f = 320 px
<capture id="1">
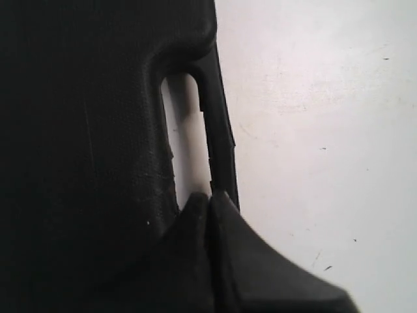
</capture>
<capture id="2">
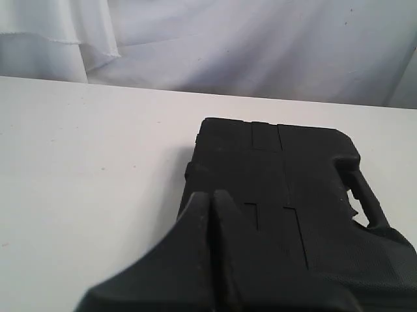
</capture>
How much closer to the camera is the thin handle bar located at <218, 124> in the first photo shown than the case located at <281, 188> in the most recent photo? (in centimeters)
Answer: 15.2 centimeters
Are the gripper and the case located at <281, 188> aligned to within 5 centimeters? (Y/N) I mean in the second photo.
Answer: N
